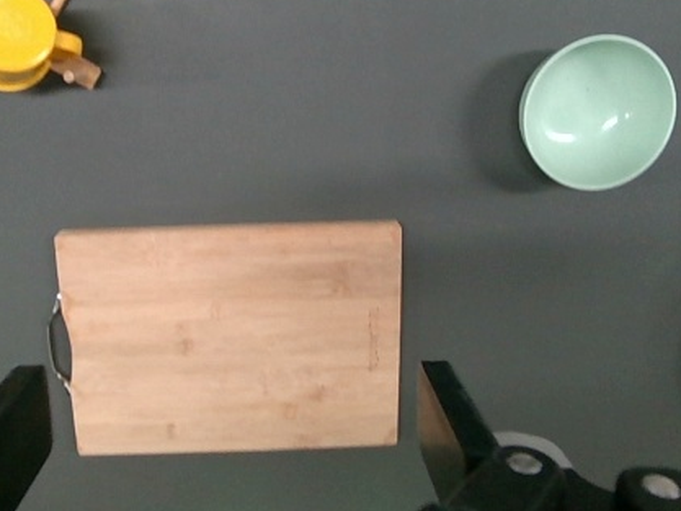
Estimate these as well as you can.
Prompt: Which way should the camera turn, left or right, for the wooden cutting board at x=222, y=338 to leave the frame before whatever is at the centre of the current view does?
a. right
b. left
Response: a

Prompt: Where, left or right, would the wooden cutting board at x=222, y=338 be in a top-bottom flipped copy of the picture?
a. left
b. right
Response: a

